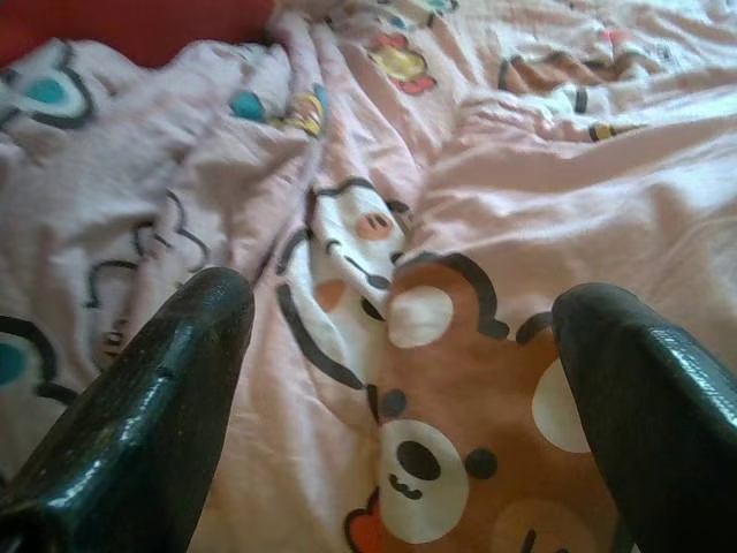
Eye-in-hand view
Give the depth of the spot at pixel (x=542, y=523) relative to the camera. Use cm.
Maybe 22.2 centimeters.
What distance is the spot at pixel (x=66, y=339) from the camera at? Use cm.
Roughly 28.0 centimeters.
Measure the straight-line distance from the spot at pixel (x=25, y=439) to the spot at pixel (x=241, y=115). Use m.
~0.266 meters
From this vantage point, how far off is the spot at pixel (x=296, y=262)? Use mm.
It's 327 millimeters away.
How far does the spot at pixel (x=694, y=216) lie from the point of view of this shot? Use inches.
8.5 inches or so.
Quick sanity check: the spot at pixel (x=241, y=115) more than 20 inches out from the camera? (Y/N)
N
